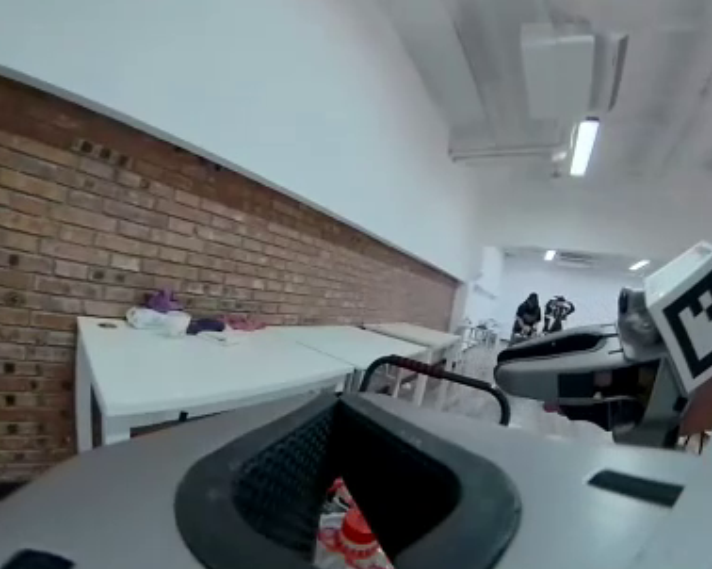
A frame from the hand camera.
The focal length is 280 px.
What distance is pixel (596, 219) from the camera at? 3.47 m
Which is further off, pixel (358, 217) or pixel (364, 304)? pixel (364, 304)
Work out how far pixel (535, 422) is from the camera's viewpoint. 2.52 m
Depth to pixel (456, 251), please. 3.70 m
